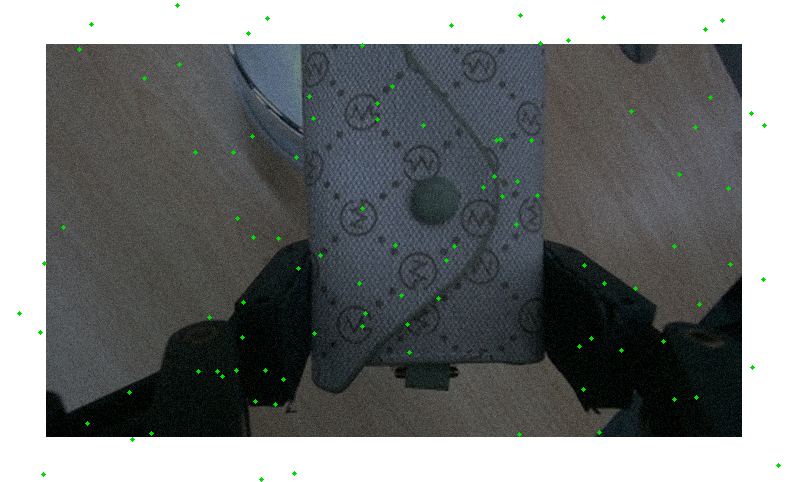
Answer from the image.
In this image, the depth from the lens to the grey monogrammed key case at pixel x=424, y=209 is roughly 80mm.
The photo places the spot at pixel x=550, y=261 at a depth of 85mm.
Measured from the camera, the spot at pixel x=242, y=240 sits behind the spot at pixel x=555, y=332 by 142mm.
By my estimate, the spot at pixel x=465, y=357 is 85mm from the camera.
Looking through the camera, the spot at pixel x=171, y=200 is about 216mm away.
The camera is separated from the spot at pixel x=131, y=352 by 205mm.
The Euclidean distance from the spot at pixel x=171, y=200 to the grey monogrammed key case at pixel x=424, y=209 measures 197mm.
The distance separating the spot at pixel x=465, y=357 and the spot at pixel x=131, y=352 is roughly 210mm.
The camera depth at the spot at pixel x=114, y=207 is 208mm.
